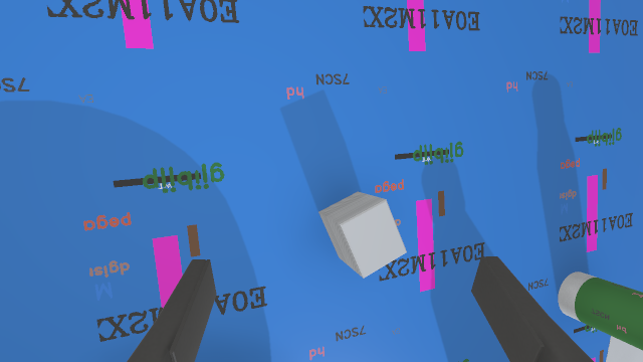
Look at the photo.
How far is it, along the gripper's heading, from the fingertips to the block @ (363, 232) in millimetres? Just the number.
81
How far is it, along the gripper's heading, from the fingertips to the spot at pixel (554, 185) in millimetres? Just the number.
179
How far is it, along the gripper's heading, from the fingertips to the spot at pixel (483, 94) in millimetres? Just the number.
187
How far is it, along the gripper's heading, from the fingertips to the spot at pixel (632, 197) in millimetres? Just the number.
200
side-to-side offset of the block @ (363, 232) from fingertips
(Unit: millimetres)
19 right
